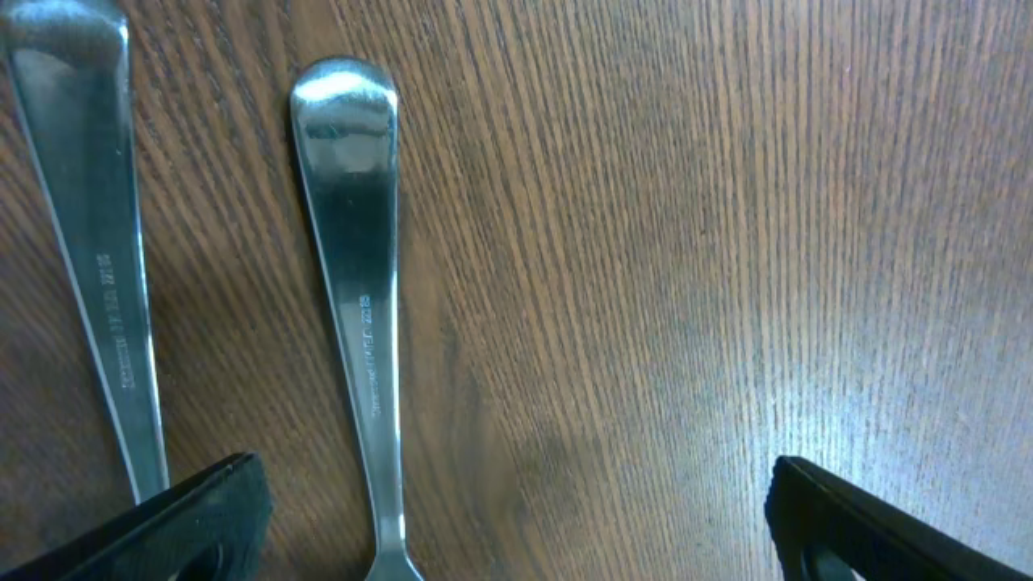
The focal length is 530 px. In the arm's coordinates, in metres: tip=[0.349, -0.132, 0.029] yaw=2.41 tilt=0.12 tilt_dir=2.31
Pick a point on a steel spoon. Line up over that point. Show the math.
Steel spoon: at (62, 34)
Where the gripper would land: (493, 365)
Offset right in the picture ≈ -0.073 m
Offset up in the picture ≈ 0.073 m
Picture right, in the arm's axes = (cos(yaw), sin(yaw)) = (cos(2.41), sin(2.41)) = (-0.744, 0.668)
Picture up, in the arm's axes = (-sin(yaw), cos(yaw)) = (-0.668, -0.744)
Move = offset right · picture right + offset up · picture up = -0.073 · (-0.744, 0.668) + 0.073 · (-0.668, -0.744) = (0.006, -0.103) m
Target = tip + move = (0.349, -0.132) + (0.006, -0.103) = (0.355, -0.235) m
Distance to move = √(0.006² + (-0.103)²) = 0.103 m
Lined up already (within 0.02 m)? 0.103 ≥ 0.02, so no
